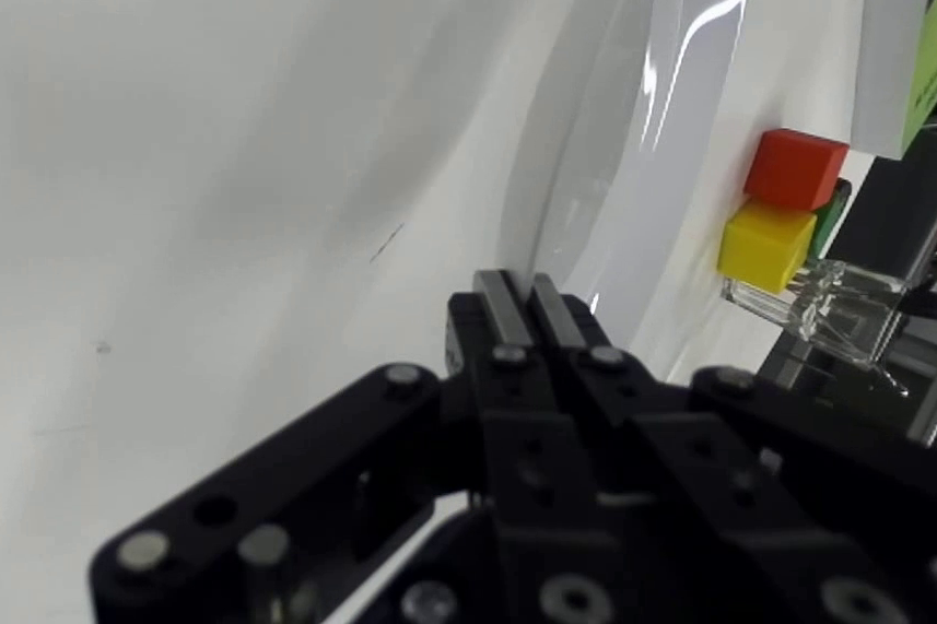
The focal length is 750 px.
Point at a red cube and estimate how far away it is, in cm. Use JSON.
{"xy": [798, 161], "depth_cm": 55.6}
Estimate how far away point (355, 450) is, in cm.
10.2
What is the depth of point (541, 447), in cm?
9.5
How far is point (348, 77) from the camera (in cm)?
23.9
